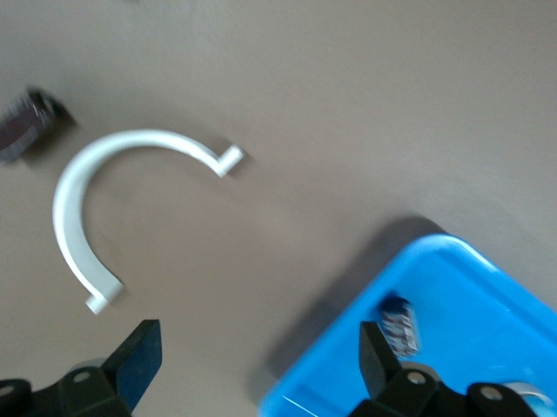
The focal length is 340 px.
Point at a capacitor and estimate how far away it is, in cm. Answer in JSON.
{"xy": [398, 324], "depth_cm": 29.4}
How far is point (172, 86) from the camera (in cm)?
26.8
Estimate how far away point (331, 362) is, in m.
0.339
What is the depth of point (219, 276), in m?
0.315
